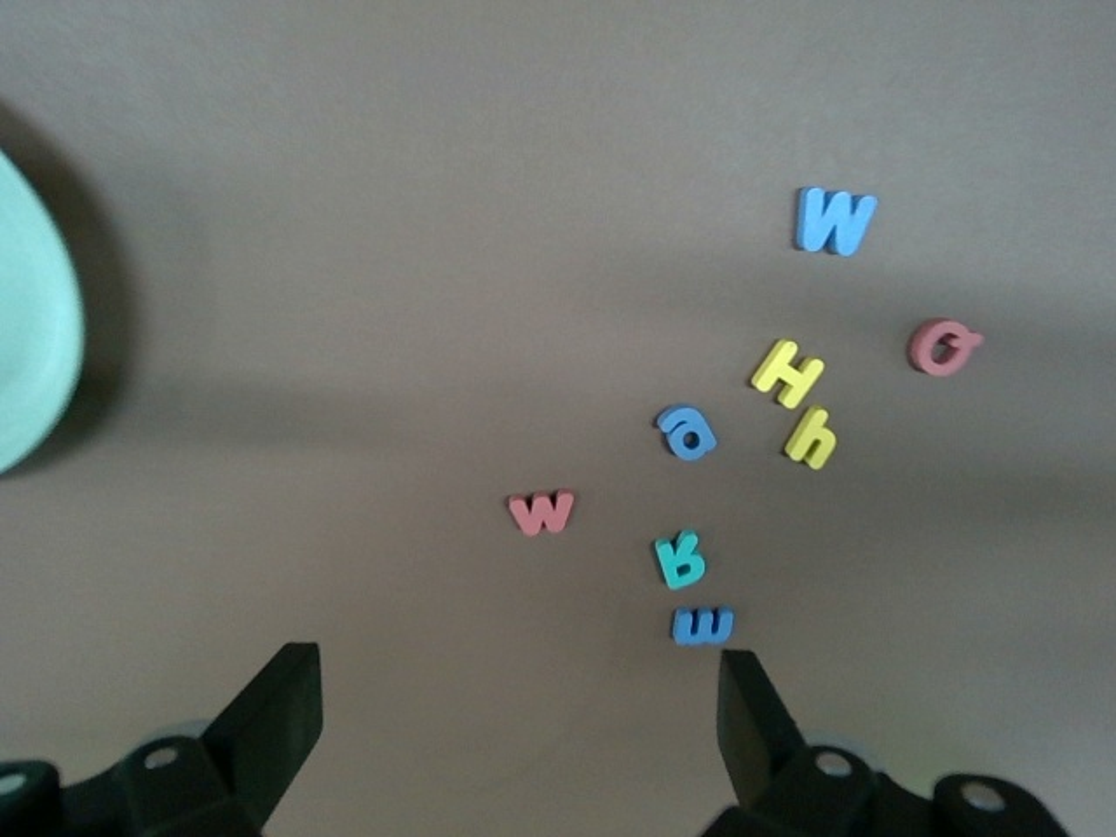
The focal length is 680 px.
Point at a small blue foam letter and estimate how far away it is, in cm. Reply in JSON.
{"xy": [834, 218], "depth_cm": 34.8}
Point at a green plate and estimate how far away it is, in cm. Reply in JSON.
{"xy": [40, 297], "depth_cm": 30.5}
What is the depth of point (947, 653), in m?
0.481
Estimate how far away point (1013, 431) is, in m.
0.421
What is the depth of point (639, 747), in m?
0.473
